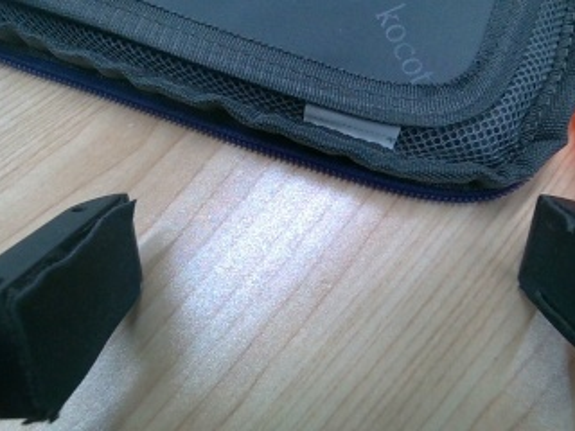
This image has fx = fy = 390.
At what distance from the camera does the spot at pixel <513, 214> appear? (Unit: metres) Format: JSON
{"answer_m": 0.102}
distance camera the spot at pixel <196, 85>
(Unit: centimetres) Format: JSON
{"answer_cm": 11.3}
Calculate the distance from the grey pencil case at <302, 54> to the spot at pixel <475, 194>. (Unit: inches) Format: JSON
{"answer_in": 2.3}
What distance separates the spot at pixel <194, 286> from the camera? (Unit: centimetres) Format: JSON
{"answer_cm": 9.7}
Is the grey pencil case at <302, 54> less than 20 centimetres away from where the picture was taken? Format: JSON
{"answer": true}
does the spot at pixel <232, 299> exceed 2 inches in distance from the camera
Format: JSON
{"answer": true}
